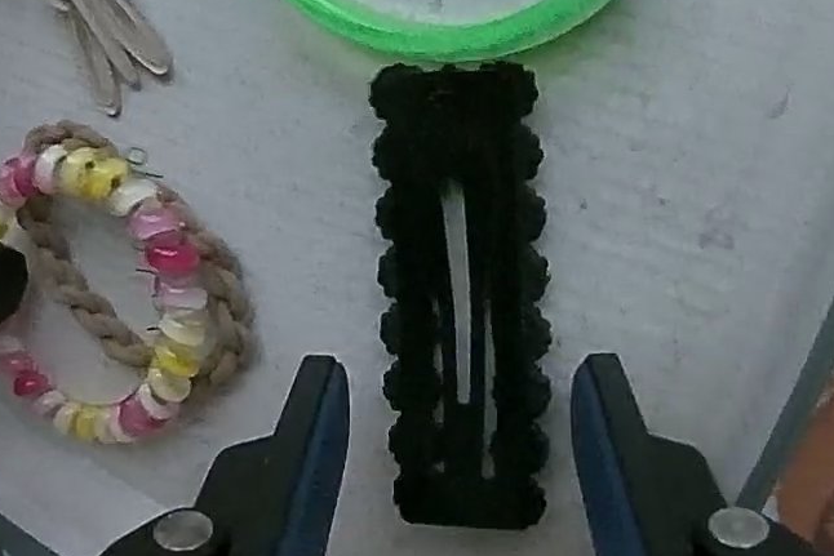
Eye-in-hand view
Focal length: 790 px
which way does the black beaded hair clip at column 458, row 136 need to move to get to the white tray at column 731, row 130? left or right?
Right.
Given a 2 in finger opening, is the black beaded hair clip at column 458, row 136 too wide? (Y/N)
N.
